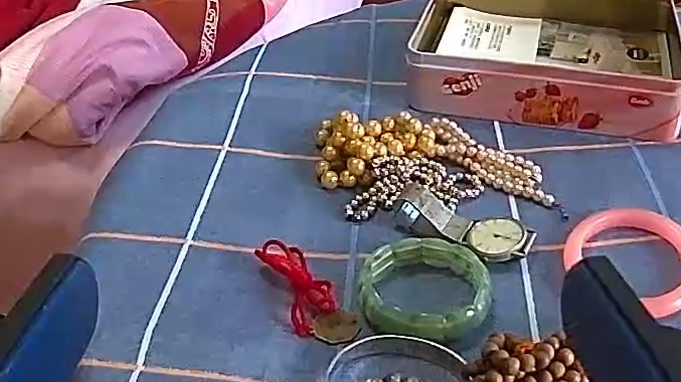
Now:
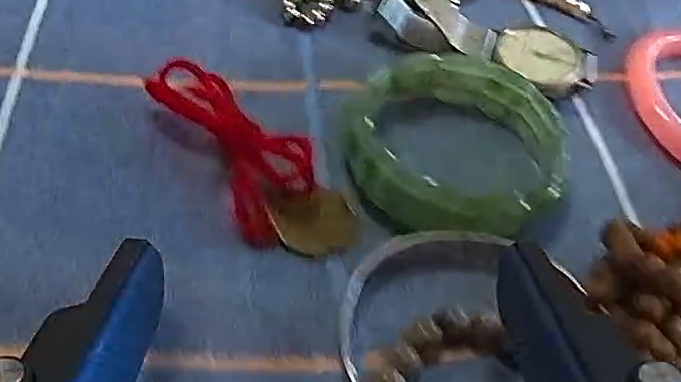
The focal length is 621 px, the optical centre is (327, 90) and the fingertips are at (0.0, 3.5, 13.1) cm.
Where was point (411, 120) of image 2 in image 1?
[407, 275]
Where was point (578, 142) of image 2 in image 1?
[512, 289]
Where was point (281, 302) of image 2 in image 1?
[308, 365]
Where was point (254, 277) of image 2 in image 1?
[297, 353]
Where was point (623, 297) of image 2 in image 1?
[482, 372]
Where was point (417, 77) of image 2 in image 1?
[409, 252]
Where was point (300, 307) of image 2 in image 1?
[315, 366]
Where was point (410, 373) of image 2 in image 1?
out of view
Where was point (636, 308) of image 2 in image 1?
[486, 378]
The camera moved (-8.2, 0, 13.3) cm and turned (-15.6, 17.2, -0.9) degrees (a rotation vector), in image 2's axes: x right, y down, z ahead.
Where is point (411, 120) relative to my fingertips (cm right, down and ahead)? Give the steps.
Match in image 1: (407, 275)
Lens distortion: small
With the camera's turn undone = (407, 275) rotated by (15.6, -17.2, 0.9) degrees = (217, 100)
Parallax in x = 217 - 411 = -194 px
Pixels from centre = 217 - 327 = -110 px
Depth = (focal length × move right - pixels from centre × move ahead) / parallax = (621 × (-8.2) - (-110) × 13.3) / (-194) = (-5092.2 - (-1463)) / (-194) = -3629.2 / (-194) = 18.7 cm
Right of the camera = (x - centre x) × depth / focal length = (411 - 327) × 18.7 / 621 = 2.5 cm
Down from the camera = (y - centre y) × depth / focal length = (120 - 90) × 18.7 / 621 = 0.9 cm
Offset = (right, down, depth) - fingertips = (2.5, 0.9, 18.7) - (0.0, 3.5, 13.1) = (2.5, -2.6, 5.6) cm
Would the fingertips close on that exact spot? no
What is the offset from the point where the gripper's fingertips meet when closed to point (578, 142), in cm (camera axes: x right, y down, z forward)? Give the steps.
Match in image 1: (512, 289)
Lens distortion: large, but it mostly cancels out here
With the camera's turn undone = (512, 289) rotated by (15.6, -17.2, 0.9) degrees = (314, 109)
Parallax in x = 314 - 578 = -264 px
Pixels from centre = 314 - 327 = -13 px
Depth = (focal length × move right - pixels from centre × move ahead) / parallax = (621 × (-8.2) - (-13) × 13.3) / (-264) = (-5092.2 - (-172.9)) / (-264) = -4919.3 / (-264) = 18.6 cm
Right of the camera ≈ 8.0 cm
Down from the camera ≈ 1.6 cm
Offset = (right, down, depth) - fingertips = (8.0, 1.6, 18.6) - (0.0, 3.5, 13.1) = (8.0, -1.9, 5.5) cm
Would the fingertips close on that exact spot? no
